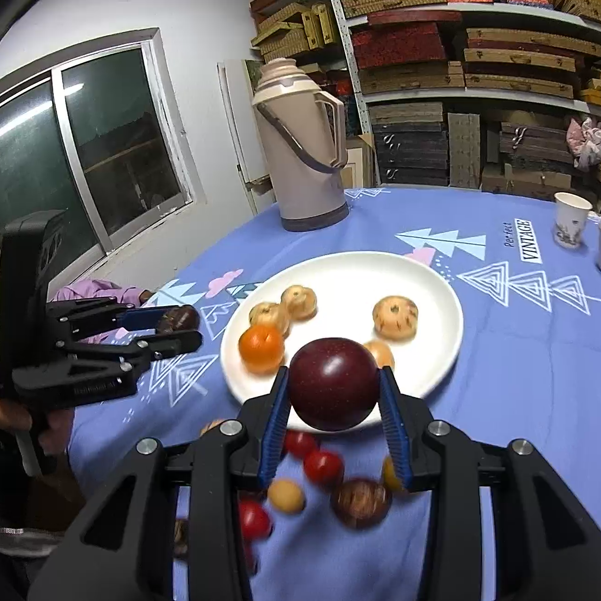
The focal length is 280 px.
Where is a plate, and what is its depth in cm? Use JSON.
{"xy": [349, 282], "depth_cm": 37.8}
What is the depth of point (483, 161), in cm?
121.5
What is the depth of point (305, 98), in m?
0.439
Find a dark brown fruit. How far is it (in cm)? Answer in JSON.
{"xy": [334, 374], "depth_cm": 10.6}
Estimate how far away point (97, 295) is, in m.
0.720
